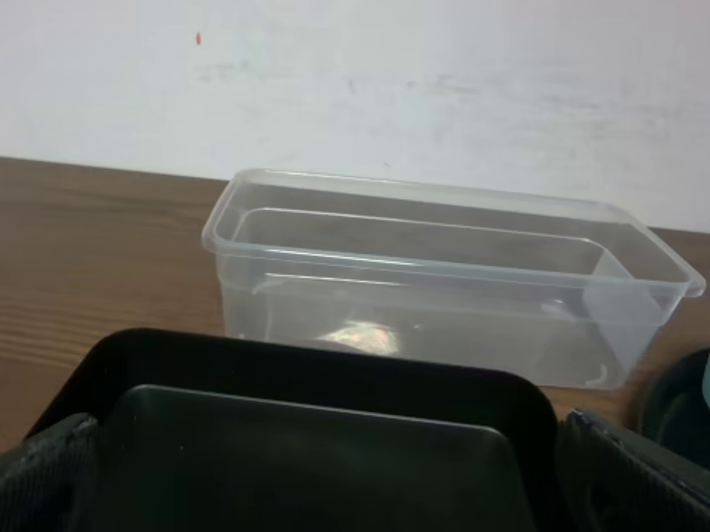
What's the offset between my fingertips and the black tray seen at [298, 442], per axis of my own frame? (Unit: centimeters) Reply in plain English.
Looks like 2.0 centimetres to the left, 14.6 centimetres down and 13.8 centimetres forward.

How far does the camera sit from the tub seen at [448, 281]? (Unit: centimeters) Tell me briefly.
29.3 centimetres.

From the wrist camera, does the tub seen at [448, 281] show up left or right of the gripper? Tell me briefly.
That's right.

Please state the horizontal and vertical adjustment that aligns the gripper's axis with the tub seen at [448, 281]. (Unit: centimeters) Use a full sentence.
The gripper should go 7.1 centimetres to the right and 6.5 centimetres down.

